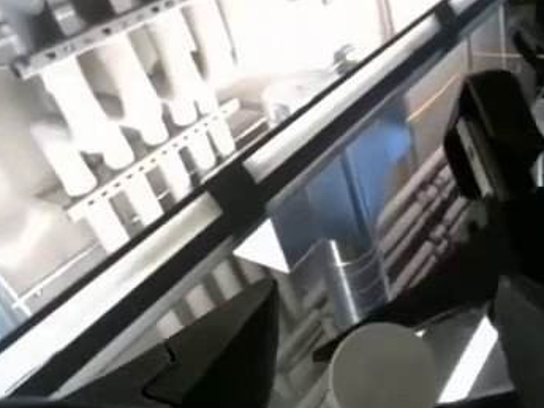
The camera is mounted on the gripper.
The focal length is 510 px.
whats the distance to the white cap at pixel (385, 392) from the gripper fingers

2.7 centimeters

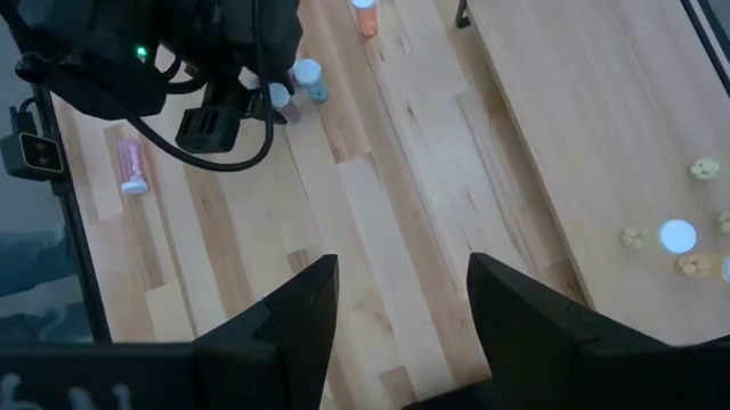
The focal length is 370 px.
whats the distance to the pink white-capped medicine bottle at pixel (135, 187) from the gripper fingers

42.8 centimeters

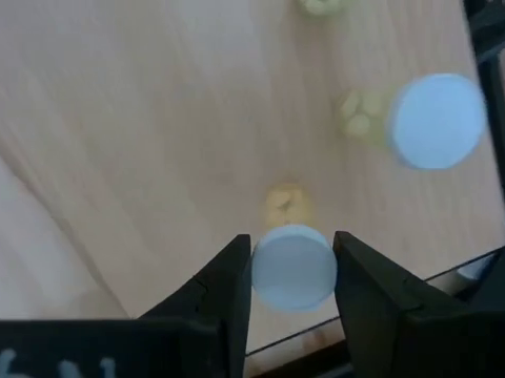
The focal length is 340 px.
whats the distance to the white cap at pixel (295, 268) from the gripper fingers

1.5 centimeters

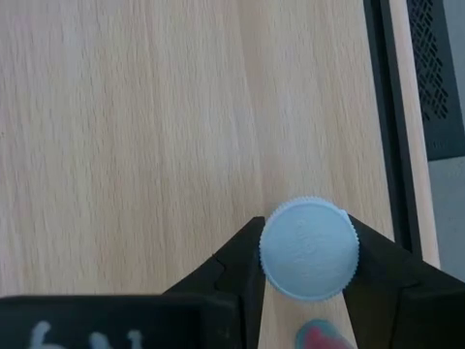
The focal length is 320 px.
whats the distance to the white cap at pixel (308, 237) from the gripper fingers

2.7 centimeters

